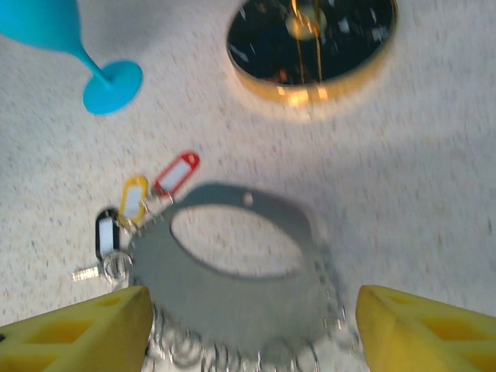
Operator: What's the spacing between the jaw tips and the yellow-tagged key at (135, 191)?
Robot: About 21.4 cm
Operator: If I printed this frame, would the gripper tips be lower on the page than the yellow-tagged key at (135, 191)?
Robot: Yes
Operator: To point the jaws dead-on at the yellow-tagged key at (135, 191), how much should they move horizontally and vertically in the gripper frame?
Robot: Left: 10.6 cm; down: 5.2 cm
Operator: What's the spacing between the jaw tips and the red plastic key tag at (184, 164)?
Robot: About 19.9 cm
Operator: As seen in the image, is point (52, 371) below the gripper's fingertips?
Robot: Yes
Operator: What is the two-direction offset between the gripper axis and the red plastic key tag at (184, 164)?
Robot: Left: 6.0 cm; down: 2.9 cm
